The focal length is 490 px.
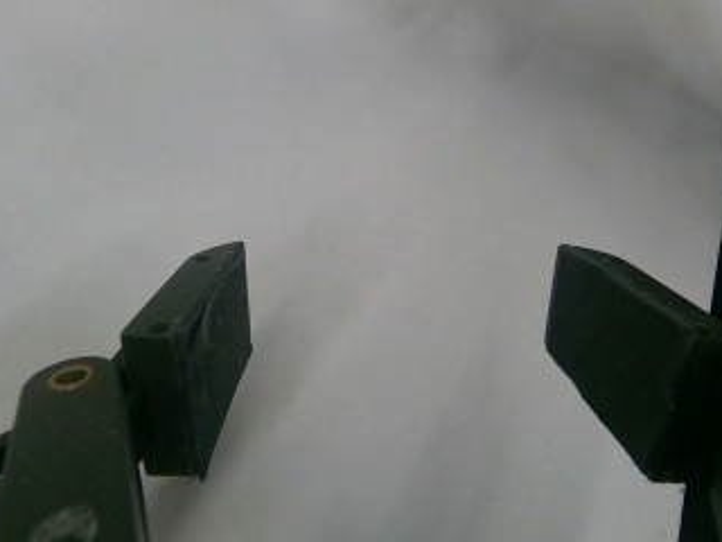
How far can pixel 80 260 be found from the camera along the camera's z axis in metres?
0.131

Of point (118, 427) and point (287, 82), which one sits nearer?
point (118, 427)

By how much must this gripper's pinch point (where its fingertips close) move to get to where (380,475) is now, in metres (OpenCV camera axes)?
(-0.002, 0.052, 0.026)

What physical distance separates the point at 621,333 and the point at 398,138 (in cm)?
13.0

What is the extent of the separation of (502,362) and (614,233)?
0.311ft

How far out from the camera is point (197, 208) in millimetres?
150

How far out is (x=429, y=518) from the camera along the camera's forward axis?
0.140 m

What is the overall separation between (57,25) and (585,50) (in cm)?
25.5

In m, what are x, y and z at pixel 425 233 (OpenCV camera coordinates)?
(0.023, -0.014, 0.180)

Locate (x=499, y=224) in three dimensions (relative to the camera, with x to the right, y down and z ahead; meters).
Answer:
(0.055, -0.018, 0.196)

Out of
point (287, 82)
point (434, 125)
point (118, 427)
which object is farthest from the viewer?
point (434, 125)

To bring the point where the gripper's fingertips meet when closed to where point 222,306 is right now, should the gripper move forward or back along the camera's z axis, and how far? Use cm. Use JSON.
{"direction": "back", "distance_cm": 3.0}

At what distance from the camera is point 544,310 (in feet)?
0.613

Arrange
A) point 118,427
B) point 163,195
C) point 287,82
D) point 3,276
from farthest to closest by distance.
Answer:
point 287,82 → point 163,195 → point 3,276 → point 118,427

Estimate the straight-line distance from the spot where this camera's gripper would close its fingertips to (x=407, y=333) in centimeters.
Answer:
5.0

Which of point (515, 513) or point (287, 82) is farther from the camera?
point (287, 82)

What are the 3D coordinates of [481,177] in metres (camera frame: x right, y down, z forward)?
(0.050, -0.039, 0.203)

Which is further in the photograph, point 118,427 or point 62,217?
point 62,217

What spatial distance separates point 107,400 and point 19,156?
111 millimetres

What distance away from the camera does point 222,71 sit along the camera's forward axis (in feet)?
0.574

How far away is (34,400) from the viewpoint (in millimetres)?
60

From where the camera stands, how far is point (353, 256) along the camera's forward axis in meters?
0.164

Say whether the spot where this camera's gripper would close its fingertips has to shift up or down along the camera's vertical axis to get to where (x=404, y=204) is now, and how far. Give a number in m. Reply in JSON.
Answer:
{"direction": "up", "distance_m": 0.031}

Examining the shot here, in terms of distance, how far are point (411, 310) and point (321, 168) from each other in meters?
0.059

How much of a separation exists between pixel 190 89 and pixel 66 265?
0.075 meters

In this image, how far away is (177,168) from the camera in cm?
15.3

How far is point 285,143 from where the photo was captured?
172 mm
